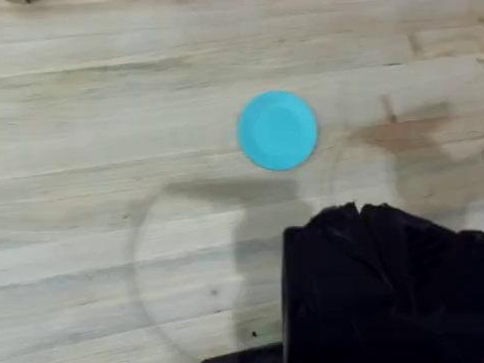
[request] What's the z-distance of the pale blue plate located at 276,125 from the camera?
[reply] 538 mm
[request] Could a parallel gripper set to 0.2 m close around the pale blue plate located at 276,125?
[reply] yes
